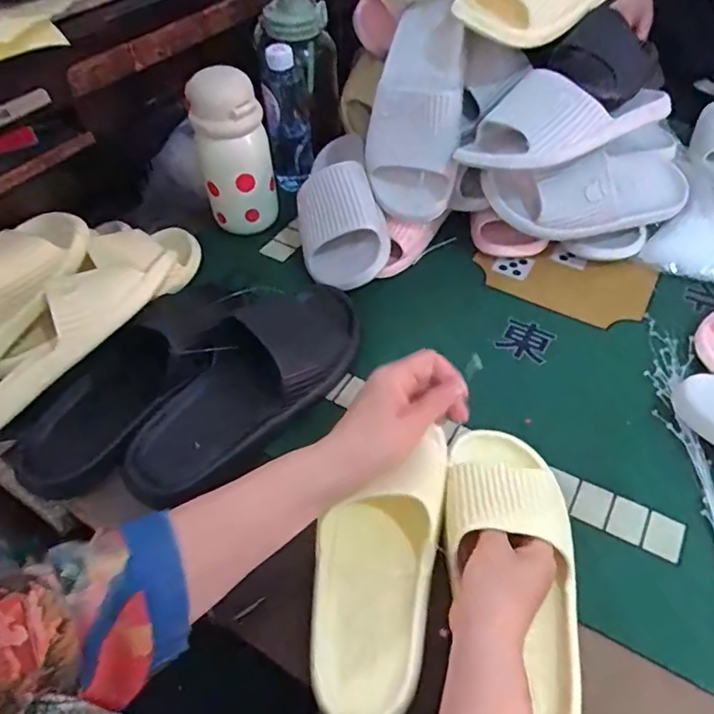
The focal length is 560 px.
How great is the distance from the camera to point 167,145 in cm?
78.3

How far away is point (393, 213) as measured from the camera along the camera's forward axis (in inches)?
26.65

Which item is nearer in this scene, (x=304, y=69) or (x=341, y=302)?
(x=341, y=302)

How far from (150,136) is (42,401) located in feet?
1.311

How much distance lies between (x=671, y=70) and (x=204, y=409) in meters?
1.097

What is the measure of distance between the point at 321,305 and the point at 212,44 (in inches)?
15.43

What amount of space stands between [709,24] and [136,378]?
1.159m

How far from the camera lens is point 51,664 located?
0.314 m

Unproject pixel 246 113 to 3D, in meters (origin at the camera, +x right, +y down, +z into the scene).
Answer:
(-0.123, -0.273, 0.644)

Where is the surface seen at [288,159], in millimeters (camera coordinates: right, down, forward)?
(-96, -283, 818)

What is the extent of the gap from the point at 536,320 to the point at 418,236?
0.179 m

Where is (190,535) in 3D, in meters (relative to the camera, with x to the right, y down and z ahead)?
(-0.109, 0.119, 0.373)

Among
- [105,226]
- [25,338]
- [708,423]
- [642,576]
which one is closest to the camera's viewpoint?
[642,576]

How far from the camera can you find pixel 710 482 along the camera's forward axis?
48.6 cm

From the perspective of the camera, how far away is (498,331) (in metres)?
0.622

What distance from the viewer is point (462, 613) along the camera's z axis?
1.189 feet

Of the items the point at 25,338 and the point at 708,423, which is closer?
the point at 708,423

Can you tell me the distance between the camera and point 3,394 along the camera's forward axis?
1.786 ft

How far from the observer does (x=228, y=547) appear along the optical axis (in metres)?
0.377

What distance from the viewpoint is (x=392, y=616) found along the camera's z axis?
39.0 centimetres

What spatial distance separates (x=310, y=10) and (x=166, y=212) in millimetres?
330

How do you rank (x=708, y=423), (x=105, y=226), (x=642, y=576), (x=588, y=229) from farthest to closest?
1. (x=105, y=226)
2. (x=588, y=229)
3. (x=708, y=423)
4. (x=642, y=576)
